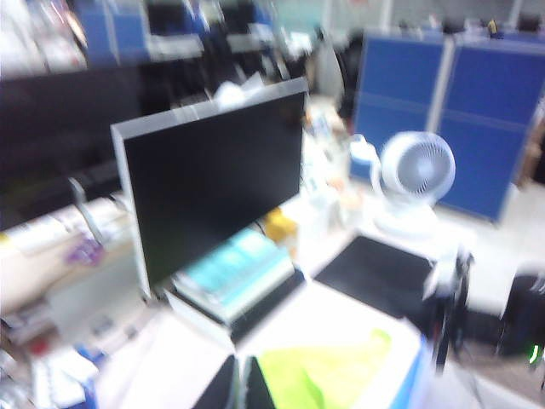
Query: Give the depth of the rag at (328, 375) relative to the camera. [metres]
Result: ~0.79 m
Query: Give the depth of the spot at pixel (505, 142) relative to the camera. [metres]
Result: ~2.55 m
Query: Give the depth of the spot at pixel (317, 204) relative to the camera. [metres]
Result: ~1.20 m
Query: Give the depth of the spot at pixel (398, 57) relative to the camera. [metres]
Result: ~2.69 m
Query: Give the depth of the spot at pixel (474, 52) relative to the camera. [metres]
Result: ~2.45 m
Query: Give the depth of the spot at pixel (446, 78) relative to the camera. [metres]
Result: ~2.59 m
